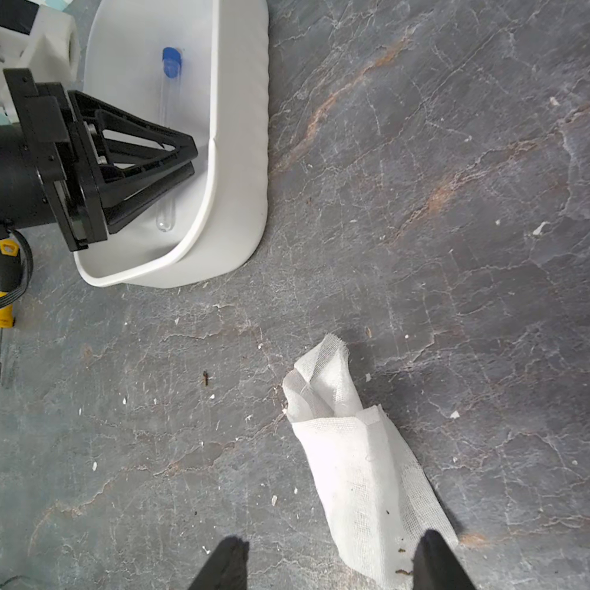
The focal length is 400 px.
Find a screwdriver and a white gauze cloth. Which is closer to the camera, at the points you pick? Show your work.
Screwdriver: pixel (5, 269), depth ≈ 51.1 cm
White gauze cloth: pixel (375, 492), depth ≈ 18.6 cm
Depths: 18.6 < 51.1
Closer: white gauze cloth
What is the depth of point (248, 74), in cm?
27.1
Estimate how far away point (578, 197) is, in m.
0.185
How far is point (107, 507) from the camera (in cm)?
36.4
